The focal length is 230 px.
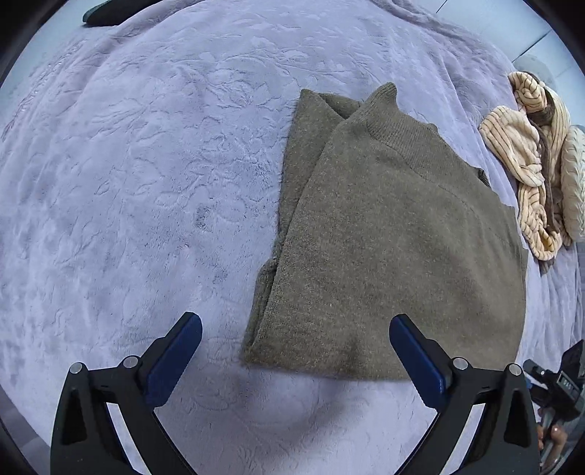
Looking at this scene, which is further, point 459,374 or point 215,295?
point 215,295

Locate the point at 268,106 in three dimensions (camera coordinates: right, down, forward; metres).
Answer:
(-0.023, -0.130, 0.175)

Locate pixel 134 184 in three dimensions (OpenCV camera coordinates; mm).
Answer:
(-122, -49, 136)

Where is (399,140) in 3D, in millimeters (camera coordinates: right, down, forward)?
(106, -110, 191)

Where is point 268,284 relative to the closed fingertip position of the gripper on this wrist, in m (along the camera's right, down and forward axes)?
(-0.017, -0.011, 0.021)

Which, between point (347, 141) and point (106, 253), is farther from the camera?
point (347, 141)

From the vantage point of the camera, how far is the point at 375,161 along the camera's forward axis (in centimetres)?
17.7

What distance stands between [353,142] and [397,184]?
54 millimetres

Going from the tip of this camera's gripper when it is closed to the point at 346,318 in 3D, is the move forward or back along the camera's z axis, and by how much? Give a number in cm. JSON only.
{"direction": "forward", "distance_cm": 2.4}

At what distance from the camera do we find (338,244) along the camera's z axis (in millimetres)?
161

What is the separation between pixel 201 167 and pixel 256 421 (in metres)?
0.20

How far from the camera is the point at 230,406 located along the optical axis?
12.8 cm

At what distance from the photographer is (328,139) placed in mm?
175

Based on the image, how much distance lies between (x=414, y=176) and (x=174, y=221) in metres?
0.21

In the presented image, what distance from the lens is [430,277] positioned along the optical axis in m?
0.17

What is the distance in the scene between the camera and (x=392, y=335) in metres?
0.11

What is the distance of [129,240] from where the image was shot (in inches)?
5.12

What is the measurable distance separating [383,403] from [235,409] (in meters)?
0.12

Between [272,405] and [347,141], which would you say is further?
[347,141]

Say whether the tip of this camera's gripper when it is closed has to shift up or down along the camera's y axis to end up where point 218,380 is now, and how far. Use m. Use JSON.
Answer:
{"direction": "down", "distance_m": 0.056}

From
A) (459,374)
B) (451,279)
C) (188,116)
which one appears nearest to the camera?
(459,374)

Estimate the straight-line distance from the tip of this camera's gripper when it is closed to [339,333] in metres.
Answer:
0.05

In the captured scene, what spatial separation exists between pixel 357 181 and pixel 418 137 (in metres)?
0.12

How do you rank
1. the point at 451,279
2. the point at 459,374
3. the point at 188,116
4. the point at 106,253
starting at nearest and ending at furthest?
the point at 459,374 → the point at 106,253 → the point at 188,116 → the point at 451,279

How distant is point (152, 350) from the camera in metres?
0.07

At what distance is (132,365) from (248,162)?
0.15 m

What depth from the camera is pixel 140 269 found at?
13.0 cm
